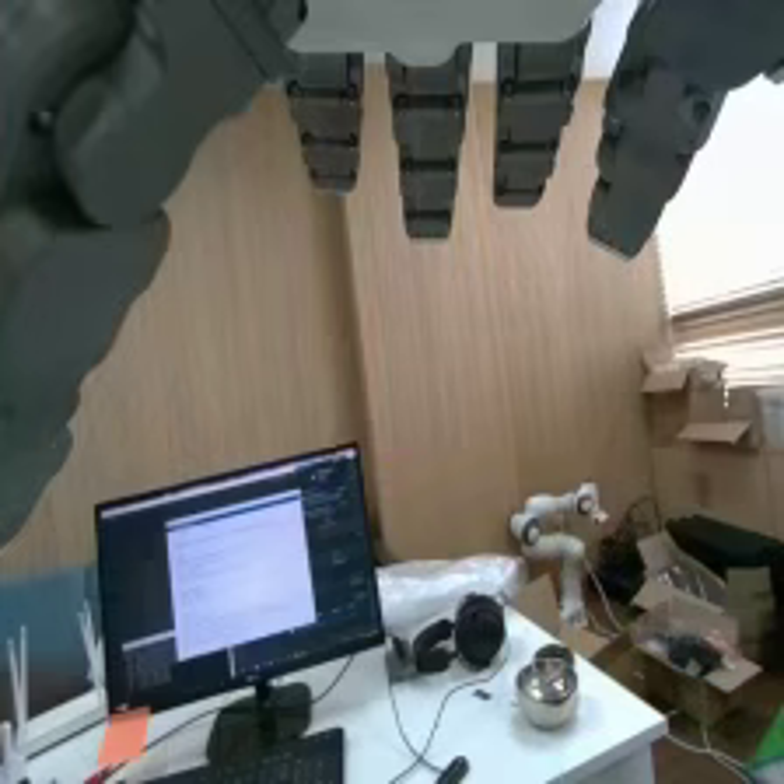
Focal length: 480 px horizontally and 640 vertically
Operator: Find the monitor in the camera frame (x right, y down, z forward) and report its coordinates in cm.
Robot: (-28.5, 28.6, 97.5)
